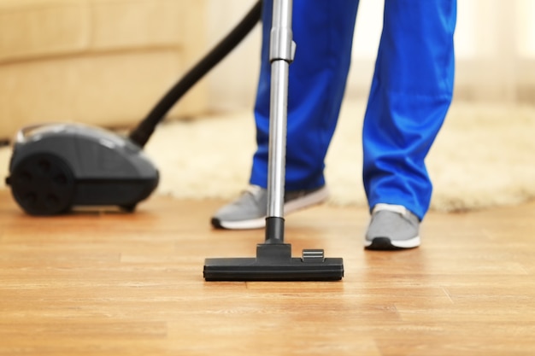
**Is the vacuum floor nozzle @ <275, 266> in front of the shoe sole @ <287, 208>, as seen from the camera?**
Yes.

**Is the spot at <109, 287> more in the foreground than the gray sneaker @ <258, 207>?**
Yes.

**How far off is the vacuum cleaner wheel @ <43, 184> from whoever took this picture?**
About 336 cm.

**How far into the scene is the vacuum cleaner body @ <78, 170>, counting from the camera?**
Its depth is about 336 cm.

